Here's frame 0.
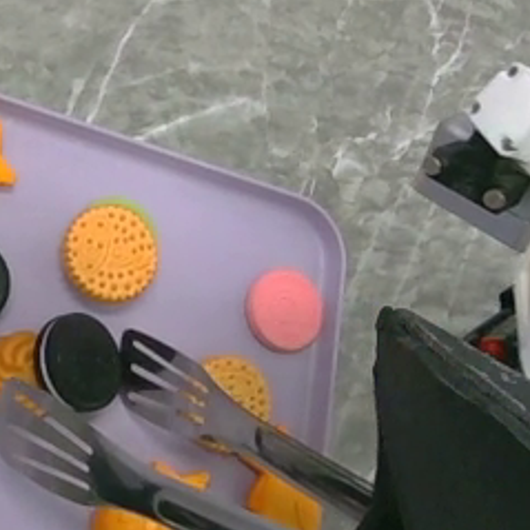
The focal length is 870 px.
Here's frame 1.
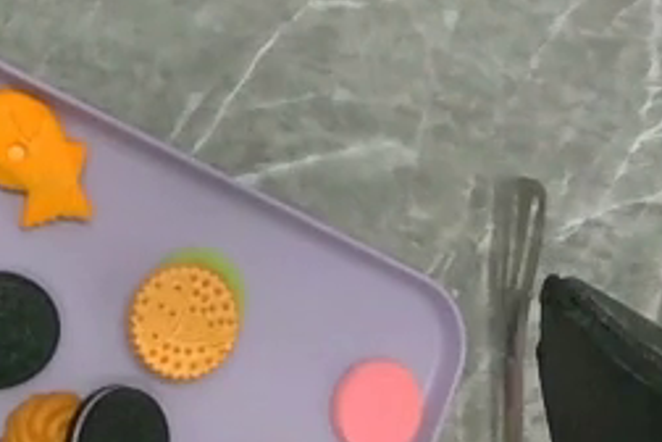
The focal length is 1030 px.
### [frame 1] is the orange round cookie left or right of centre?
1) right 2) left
2

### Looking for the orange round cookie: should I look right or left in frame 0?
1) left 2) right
1

